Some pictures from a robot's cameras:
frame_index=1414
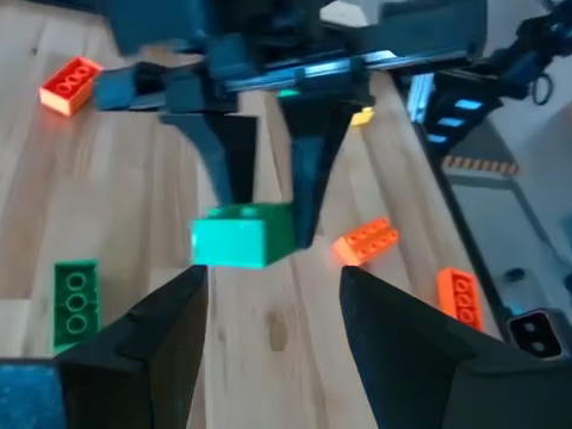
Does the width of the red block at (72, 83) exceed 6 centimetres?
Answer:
Nope
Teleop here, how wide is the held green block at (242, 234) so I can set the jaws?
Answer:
About 3.1 centimetres
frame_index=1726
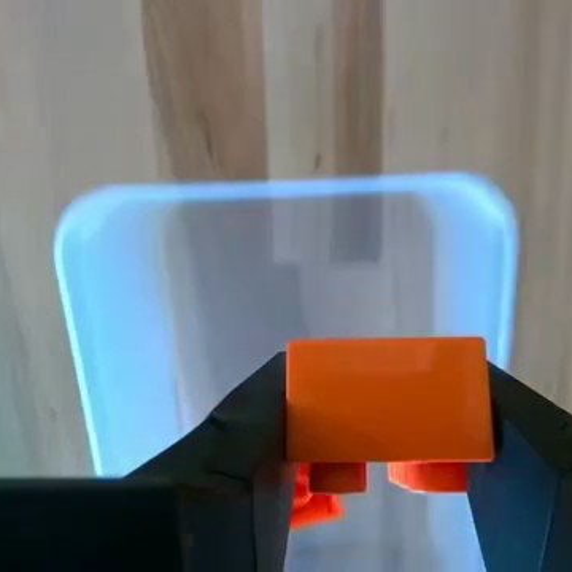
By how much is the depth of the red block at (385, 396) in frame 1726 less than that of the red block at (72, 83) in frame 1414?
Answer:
31.8 centimetres
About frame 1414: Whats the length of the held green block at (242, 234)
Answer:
About 5.4 centimetres
